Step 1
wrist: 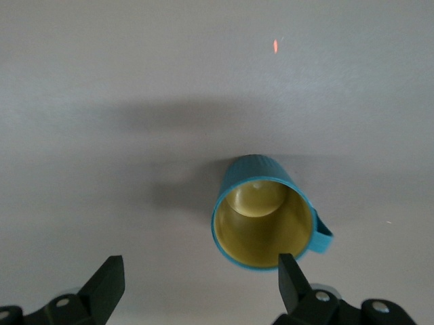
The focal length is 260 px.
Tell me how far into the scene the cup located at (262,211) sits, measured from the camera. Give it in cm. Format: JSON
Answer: {"estimate_cm": 29.7}
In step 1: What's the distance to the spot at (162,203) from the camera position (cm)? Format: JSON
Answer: {"estimate_cm": 30.8}
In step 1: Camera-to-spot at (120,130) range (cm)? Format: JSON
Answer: {"estimate_cm": 29.1}
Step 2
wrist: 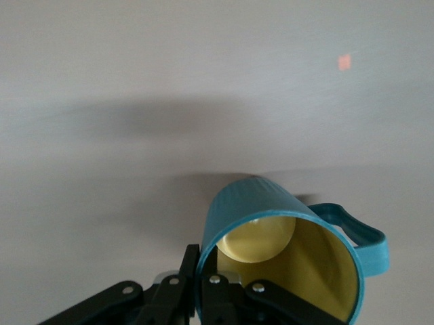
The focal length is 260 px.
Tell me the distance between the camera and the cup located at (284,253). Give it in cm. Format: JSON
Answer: {"estimate_cm": 22.6}
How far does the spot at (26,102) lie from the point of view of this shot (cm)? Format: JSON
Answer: {"estimate_cm": 22.7}
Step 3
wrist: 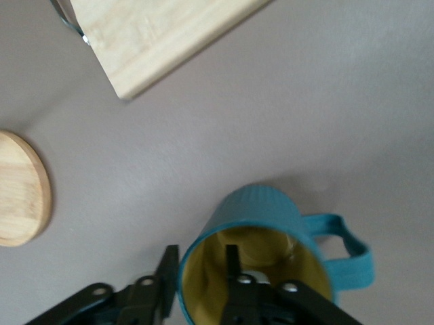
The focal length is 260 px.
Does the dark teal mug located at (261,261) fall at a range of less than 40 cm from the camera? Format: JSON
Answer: {"estimate": true}
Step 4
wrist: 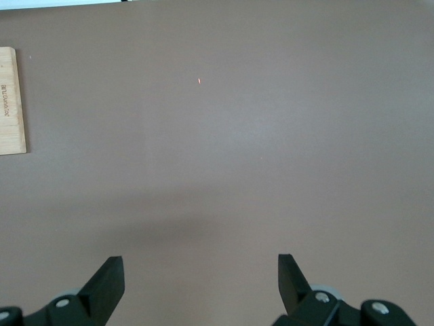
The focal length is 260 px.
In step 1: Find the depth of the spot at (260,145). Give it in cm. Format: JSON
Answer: {"estimate_cm": 28.3}
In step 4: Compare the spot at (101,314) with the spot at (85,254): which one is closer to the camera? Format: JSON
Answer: {"estimate": "spot at (101,314)"}
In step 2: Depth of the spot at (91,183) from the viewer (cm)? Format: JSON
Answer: {"estimate_cm": 24.1}
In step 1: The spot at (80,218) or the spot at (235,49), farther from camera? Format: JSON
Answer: {"estimate": "spot at (80,218)"}
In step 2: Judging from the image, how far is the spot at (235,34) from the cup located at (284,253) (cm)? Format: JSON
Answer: {"estimate_cm": 18.8}
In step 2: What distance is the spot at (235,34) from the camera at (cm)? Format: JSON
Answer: {"estimate_cm": 21.0}
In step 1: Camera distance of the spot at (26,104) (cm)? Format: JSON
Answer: {"estimate_cm": 29.1}
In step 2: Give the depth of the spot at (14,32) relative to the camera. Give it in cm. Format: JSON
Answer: {"estimate_cm": 21.5}
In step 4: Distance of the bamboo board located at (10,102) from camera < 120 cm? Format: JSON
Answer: {"estimate": true}
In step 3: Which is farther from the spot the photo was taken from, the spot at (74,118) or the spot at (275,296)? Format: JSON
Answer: {"estimate": "spot at (74,118)"}
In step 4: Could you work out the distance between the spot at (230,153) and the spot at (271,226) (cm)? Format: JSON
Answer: {"estimate_cm": 20.2}
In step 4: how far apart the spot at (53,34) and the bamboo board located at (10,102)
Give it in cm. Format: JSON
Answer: {"estimate_cm": 18.5}
